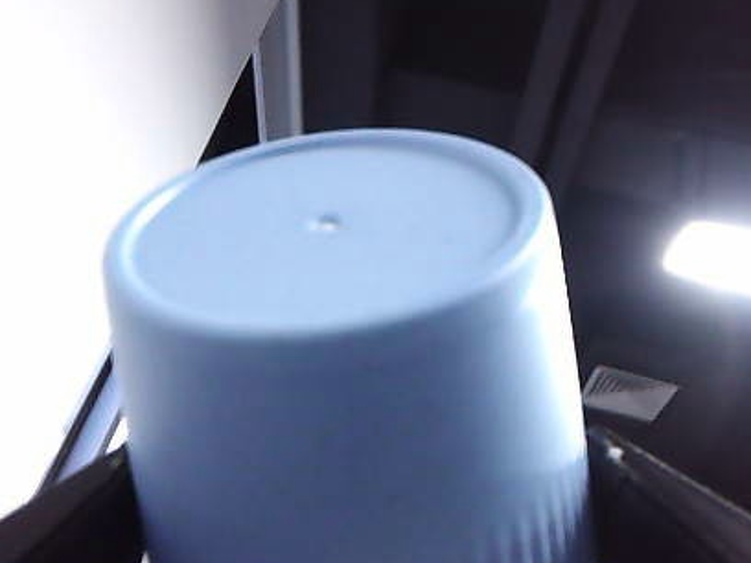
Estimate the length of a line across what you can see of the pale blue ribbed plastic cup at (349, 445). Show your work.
Real span ≈ 5.9 cm
Edge pixels: (130, 473), (581, 417)
Span in pixels = √((581 − 130)² + (473 − 417)²) = 454 px
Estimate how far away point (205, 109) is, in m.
1.838
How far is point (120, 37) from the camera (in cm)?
136.4
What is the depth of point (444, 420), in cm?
9.3
